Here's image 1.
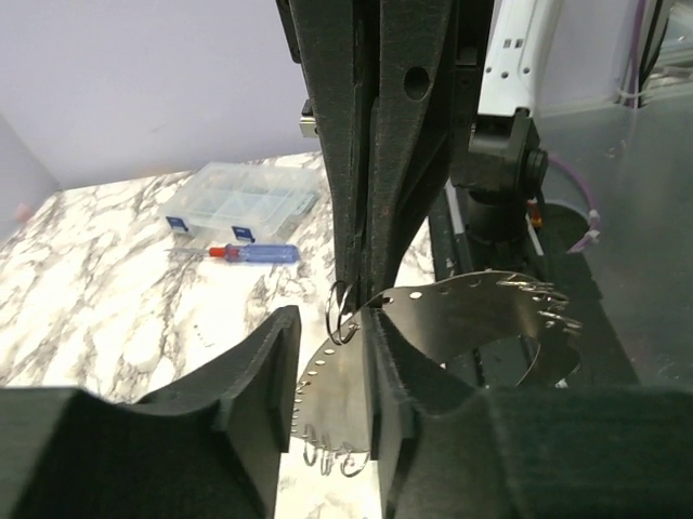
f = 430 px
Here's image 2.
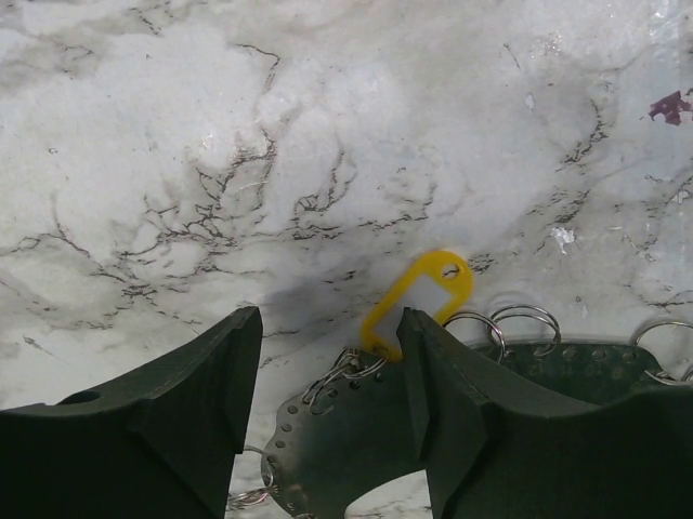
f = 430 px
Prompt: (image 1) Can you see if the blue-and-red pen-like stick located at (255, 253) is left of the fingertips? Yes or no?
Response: Yes.

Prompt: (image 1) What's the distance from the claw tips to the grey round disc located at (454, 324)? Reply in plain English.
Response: I estimate 0.043m.

